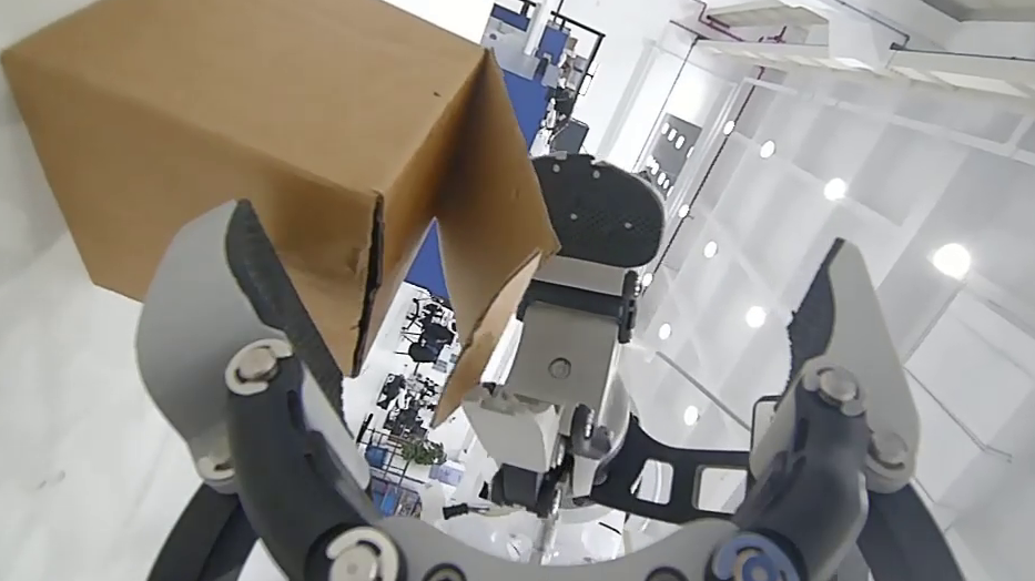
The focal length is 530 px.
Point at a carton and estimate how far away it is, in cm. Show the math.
Location: (227, 124)
Edges: (15, 44), (527, 269)
Apparent span = √((527 - 15)² + (269 - 44)²) = 559 px
Physical span ≈ 11.5 cm
Distance from the camera = focal length × physical span / apparent span = 530 × 11.5 / 559 = 10.9 cm
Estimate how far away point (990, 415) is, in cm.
684.2
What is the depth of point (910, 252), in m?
8.125
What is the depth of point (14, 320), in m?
0.125
